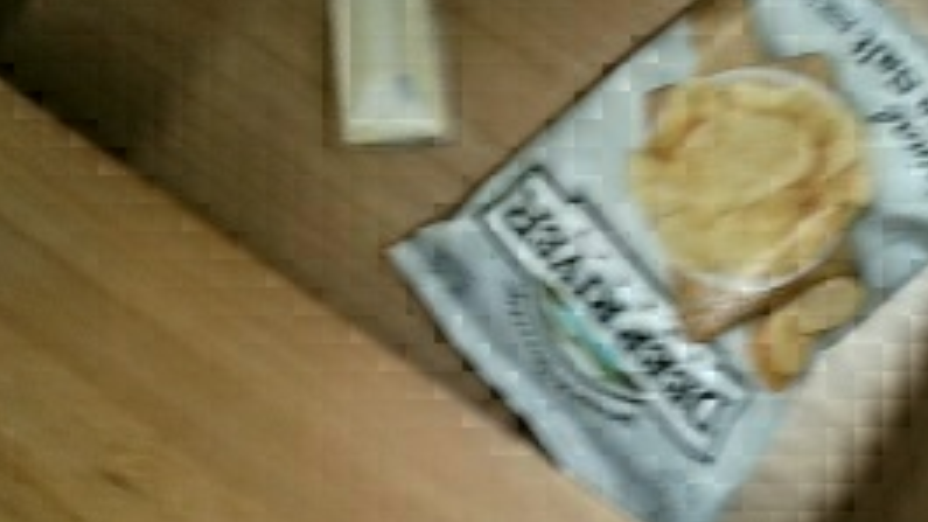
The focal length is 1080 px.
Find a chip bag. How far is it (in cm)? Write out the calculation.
Position in the image: (782, 162)
Edges: (602, 81), (836, 341)
Size in the image = sqrt((836 - 602)^2 + (341 - 81)^2) = 350 px
Physical size ≈ 11.1 cm
Distance from the camera = focal length * physical size / size in the image = 1080 * 11.1 / 350 = 34.3 cm
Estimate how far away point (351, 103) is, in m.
0.337
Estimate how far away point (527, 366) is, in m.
0.334
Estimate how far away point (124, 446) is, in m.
0.268
